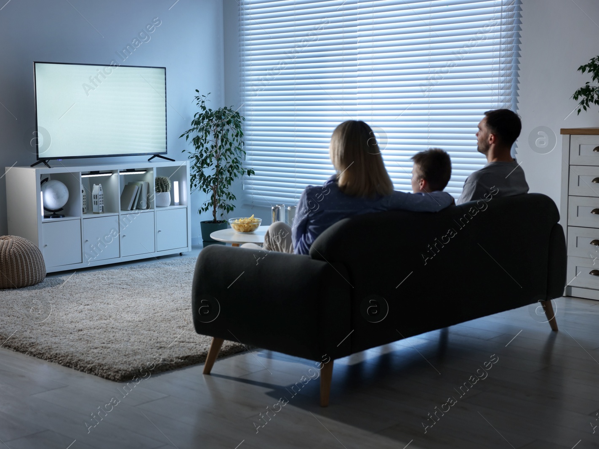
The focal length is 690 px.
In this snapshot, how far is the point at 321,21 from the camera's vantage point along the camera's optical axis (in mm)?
6120

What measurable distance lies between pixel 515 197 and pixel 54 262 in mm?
3427

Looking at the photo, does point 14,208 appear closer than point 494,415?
No

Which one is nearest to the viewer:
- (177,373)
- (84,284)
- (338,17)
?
(177,373)

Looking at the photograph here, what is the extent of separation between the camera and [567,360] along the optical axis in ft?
10.6

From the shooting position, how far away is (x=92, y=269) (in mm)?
5439

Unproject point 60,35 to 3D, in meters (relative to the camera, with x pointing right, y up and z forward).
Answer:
(-1.91, 1.51, 5.52)

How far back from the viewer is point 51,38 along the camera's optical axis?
17.9 ft

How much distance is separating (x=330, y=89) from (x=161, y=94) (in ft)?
4.87

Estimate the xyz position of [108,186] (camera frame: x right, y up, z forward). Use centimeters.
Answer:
(-155, 31, 559)

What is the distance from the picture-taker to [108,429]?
2401mm

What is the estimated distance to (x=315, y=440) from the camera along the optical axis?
2.32 m

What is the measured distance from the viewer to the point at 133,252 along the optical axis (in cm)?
572

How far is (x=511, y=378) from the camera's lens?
2.96 m

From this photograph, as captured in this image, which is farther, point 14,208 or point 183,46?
point 183,46

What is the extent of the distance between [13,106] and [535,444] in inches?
178

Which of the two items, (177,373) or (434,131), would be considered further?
(434,131)

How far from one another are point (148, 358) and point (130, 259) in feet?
8.76

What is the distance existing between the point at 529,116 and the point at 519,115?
8 cm

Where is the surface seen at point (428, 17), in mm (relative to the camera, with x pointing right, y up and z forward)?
(1005, 1617, 5428)

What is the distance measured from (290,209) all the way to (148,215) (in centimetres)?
182

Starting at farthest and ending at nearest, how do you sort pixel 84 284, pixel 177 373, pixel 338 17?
pixel 338 17, pixel 84 284, pixel 177 373

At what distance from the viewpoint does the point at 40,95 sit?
5.14 metres
